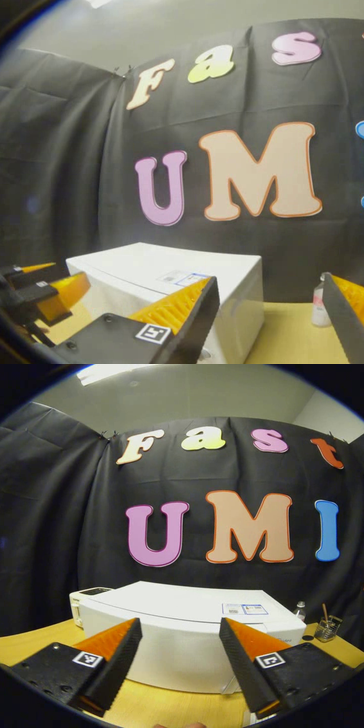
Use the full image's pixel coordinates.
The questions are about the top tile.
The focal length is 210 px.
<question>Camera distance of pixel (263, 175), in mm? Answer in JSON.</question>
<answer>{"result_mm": 547}</answer>
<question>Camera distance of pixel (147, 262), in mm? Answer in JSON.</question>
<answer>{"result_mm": 451}</answer>
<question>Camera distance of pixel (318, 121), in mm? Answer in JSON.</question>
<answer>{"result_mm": 468}</answer>
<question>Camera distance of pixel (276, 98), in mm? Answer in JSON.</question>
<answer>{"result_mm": 554}</answer>
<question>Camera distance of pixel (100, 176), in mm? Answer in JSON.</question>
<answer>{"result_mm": 1087}</answer>
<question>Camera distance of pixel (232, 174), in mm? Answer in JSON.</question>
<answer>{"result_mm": 604}</answer>
